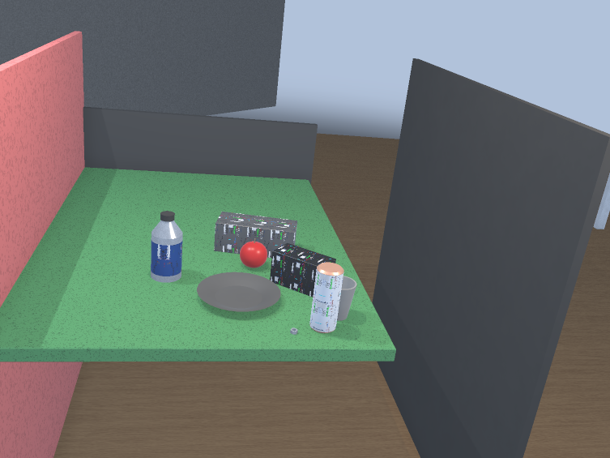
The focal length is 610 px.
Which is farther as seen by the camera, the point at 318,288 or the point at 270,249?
the point at 270,249

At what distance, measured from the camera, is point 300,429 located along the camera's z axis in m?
1.92

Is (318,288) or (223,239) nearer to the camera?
(318,288)

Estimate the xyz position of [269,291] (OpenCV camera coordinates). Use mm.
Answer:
(-77, 135, 1321)

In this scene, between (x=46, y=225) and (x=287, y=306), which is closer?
(x=287, y=306)

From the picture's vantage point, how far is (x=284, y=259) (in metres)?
1.35

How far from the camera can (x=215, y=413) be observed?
1.95 m

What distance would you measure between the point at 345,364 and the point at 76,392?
3.084 feet

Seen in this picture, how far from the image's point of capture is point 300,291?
1.35 metres

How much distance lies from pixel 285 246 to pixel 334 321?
0.26m

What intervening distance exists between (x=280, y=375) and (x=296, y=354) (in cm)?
106.2

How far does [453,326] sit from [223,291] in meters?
0.69

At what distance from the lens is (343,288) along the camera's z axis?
1283 millimetres

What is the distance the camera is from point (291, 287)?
1363 millimetres

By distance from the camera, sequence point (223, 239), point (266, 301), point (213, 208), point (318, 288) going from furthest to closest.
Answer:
point (213, 208), point (223, 239), point (266, 301), point (318, 288)

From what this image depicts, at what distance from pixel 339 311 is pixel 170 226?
1.318 ft

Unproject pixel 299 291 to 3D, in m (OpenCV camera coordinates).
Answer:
(-0.013, 0.138, 1.354)

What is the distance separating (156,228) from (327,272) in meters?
0.40

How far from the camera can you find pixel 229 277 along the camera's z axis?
53.44 inches

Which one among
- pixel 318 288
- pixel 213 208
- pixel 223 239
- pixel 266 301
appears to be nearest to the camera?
pixel 318 288

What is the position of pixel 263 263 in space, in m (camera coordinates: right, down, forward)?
(-0.097, 0.080, 1.434)

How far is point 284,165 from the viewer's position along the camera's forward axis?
6.951ft

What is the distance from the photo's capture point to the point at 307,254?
4.476 ft
